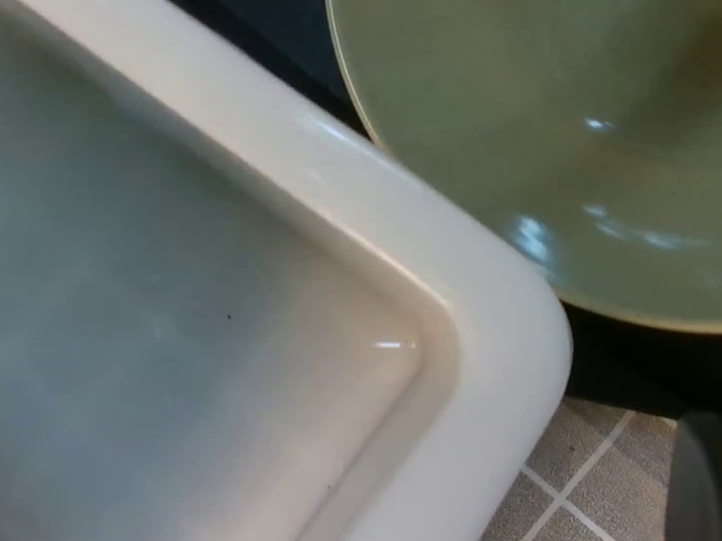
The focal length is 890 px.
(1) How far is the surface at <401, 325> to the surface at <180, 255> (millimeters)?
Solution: 86mm.
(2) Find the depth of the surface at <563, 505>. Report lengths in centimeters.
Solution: 30.9cm.
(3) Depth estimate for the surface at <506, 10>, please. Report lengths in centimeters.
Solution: 30.1cm.
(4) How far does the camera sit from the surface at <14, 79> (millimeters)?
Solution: 355mm.
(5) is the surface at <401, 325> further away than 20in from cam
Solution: No.
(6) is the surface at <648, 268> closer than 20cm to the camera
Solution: No.
